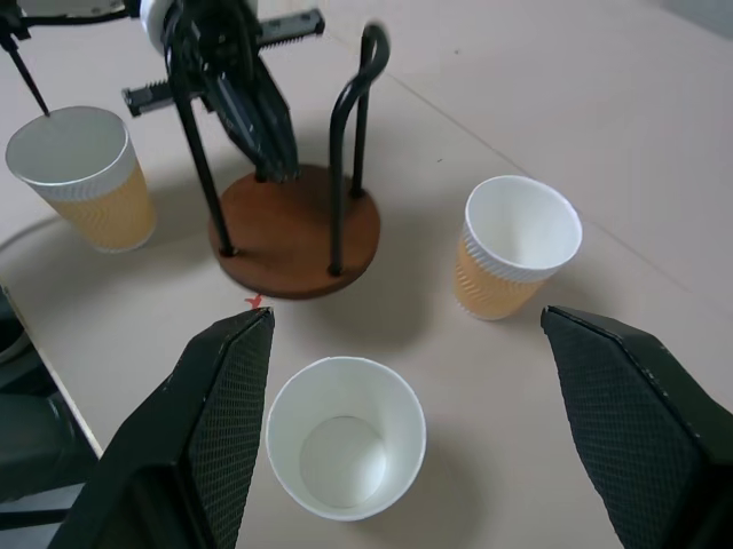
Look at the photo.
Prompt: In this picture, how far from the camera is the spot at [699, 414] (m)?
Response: 0.062 m

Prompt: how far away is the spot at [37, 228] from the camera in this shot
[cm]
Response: 35.5 cm

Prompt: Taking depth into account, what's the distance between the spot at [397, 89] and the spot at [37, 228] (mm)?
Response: 354 mm

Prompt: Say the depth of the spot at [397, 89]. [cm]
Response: 47.1 cm

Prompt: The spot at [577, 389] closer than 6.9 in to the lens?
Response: yes

